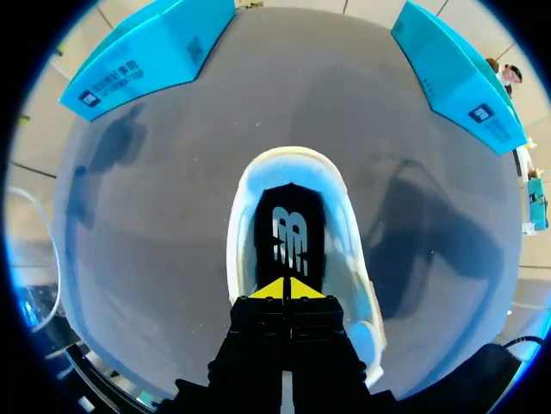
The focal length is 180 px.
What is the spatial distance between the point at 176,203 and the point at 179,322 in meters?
0.155

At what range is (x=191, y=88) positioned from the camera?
0.657 feet

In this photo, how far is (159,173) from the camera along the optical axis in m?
0.189

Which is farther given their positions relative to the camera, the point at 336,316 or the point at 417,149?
the point at 417,149

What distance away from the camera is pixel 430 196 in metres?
0.197

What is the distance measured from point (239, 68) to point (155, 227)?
0.839ft

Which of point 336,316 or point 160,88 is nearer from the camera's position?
point 336,316

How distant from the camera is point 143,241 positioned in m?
0.182

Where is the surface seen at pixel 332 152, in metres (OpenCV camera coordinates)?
(0.052, -0.069, 0.197)

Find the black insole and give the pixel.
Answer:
[290,234]

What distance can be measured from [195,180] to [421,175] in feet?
0.963

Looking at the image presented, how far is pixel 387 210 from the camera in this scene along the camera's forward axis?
19.3 cm

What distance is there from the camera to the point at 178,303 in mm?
177

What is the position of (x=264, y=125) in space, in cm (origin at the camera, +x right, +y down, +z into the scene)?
(-2.7, -10.3, 19.7)

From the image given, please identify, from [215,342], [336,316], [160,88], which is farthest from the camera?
[160,88]

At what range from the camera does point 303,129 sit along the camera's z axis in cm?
19.8

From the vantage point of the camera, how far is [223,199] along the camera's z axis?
0.620 ft

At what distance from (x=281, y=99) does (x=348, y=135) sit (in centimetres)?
9.6
